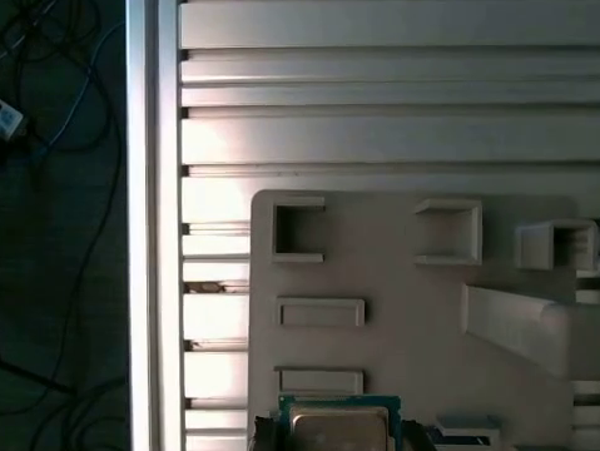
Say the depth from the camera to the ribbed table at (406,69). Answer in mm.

342 millimeters

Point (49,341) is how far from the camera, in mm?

1169 millimeters

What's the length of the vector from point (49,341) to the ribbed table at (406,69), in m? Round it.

1.13 meters

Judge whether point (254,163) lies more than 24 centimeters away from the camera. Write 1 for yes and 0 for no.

1

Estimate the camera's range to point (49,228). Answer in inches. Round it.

47 inches

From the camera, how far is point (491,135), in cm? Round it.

34 centimeters

